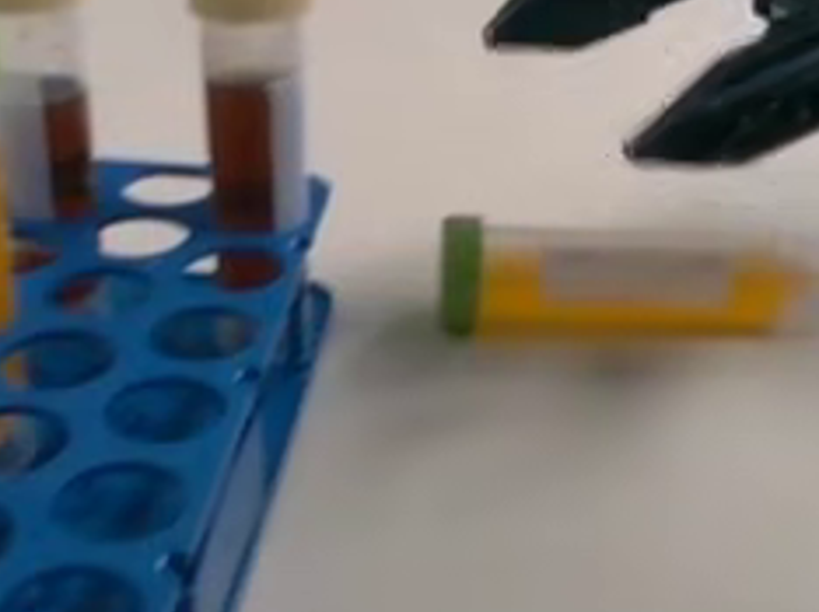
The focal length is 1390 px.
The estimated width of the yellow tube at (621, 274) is 2.9cm.
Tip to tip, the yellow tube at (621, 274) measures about 10.9cm.
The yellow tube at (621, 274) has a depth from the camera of 40.4cm.
